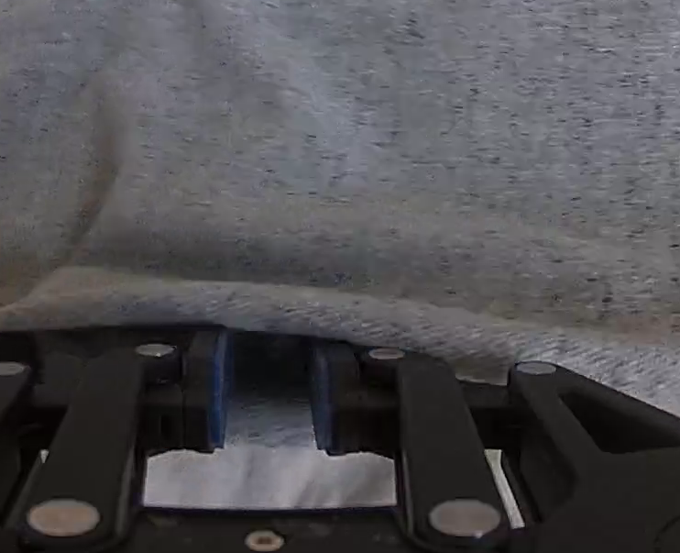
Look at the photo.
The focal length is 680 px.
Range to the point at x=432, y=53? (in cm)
approximately 17.8 cm

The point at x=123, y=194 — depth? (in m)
approximately 0.194 m

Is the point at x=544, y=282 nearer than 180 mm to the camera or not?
yes

